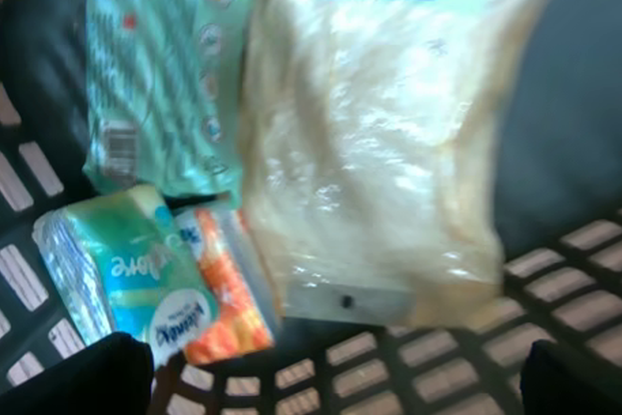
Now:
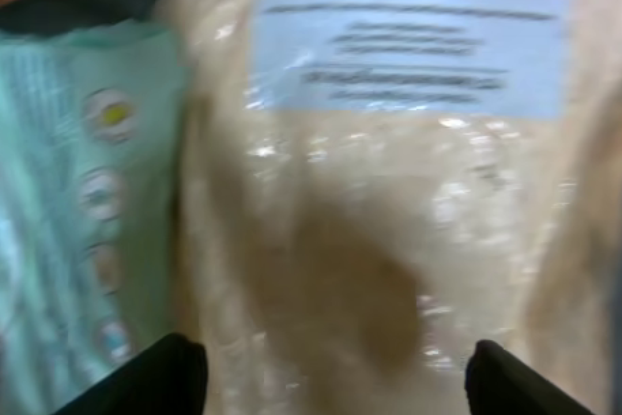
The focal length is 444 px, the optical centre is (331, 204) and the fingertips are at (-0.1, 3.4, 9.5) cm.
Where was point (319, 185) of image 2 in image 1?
[336, 45]
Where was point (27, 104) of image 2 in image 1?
out of view
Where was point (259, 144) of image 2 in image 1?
[303, 17]
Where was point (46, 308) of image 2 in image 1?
[169, 111]
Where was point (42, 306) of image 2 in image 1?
[166, 110]
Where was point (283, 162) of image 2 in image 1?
[316, 29]
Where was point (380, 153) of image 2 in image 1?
[373, 28]
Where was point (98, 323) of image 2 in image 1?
[205, 118]
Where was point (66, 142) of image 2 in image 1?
[192, 5]
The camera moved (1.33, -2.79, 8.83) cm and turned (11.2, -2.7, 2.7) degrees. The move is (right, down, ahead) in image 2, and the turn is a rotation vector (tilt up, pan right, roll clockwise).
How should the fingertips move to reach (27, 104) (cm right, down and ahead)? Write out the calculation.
In image 1: out of view, so can't triangulate
Depth by eye ≈ 11.3 cm
Right of the camera = (x - centre x) × depth / focal length = (27 - 331) × 11.3 / 444 = -7.7 cm
Down from the camera = (y - centre y) × depth / focal length = (104 - 204) × 11.3 / 444 = -2.5 cm
From the fingertips = (right, down, depth) - fingertips = (-7.7, -2.5, 11.3) - (-0.1, 3.4, 9.5) = (-7.6, -5.9, 1.8) cm
Is that point where the fingertips would close? no
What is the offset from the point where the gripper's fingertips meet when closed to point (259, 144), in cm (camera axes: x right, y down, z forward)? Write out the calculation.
In image 1: (303, 17)
Lens distortion: small
With the camera's turn undone = (303, 17) rotated by (-11.2, 2.7, -2.7) degrees = (319, 114)
Shift in x = 319 - 259 = 60 px
Pixels from centre = 319 - 331 = -12 px
Depth = (focal length × move right - pixels from centre × move ahead) / shift = (444 × 1.33 - (-12) × 8.83) / 60 = (590.52 - (-105.96)) / 60 = 696.48 / 60 = 11.6 cm
Right of the camera = (x - centre x) × depth / focal length = (259 - 331) × 11.6 / 444 = -1.9 cm
Down from the camera = (y - centre y) × depth / focal length = (144 - 204) × 11.6 / 444 = -1.6 cm
From the fingertips = (right, down, depth) - fingertips = (-1.9, -1.6, 11.6) - (-0.1, 3.4, 9.5) = (-1.8, -5.0, 2.1) cm
Is that point where the fingertips would close? no
